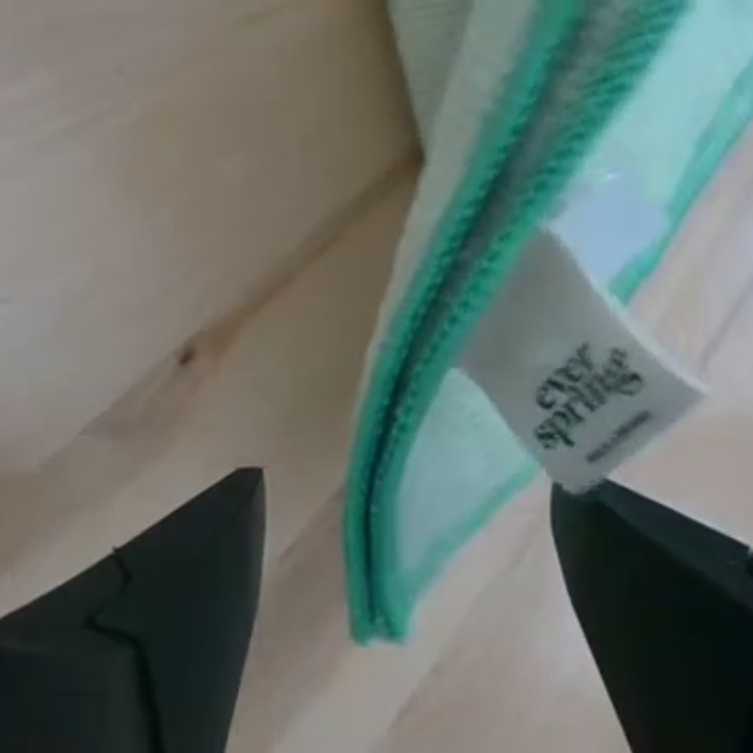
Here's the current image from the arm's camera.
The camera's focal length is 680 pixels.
* **grip width for the white label (centimetres):** 2.6
